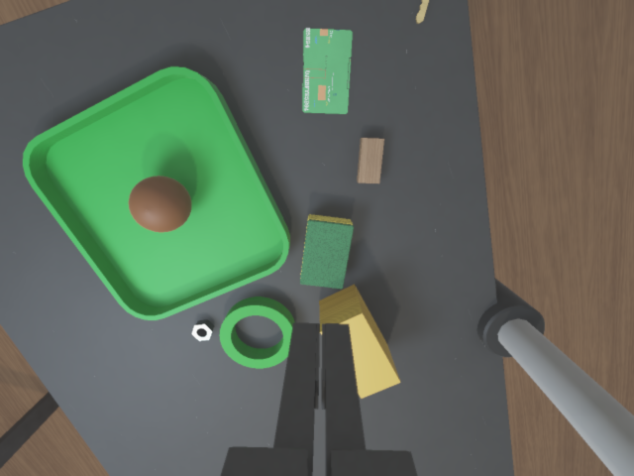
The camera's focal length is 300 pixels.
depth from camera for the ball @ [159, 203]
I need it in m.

0.33 meters.

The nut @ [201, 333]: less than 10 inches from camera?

No.

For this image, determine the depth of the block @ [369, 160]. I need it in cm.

36 centimeters.

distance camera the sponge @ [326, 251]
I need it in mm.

383 millimeters.

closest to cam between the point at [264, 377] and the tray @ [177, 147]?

The tray @ [177, 147].

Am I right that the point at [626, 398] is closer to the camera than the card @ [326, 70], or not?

No.

